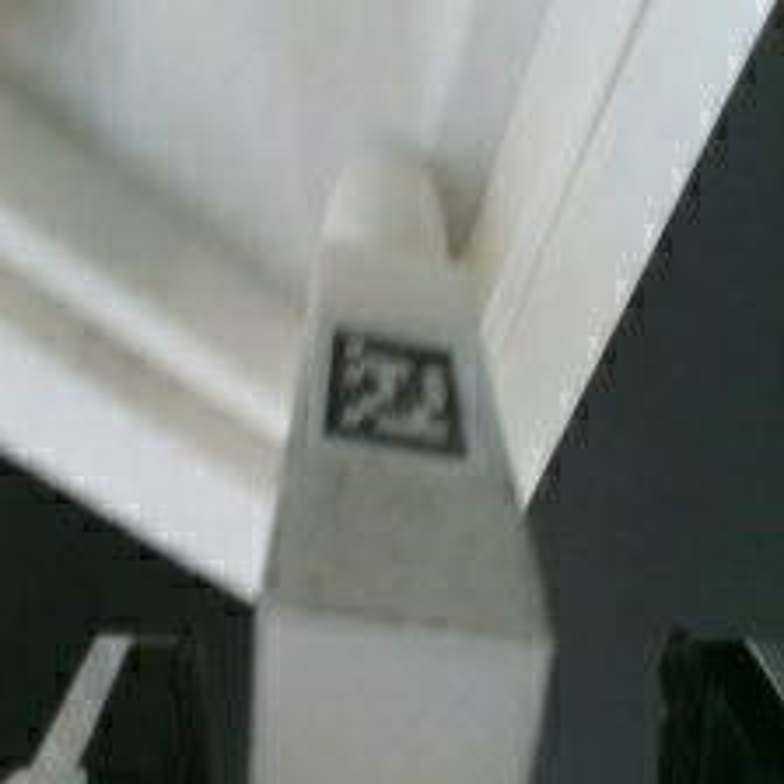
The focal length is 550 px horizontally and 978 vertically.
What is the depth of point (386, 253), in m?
0.109
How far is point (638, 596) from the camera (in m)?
0.196
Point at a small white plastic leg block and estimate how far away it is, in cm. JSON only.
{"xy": [407, 631], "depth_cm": 5.8}
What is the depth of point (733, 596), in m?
0.197
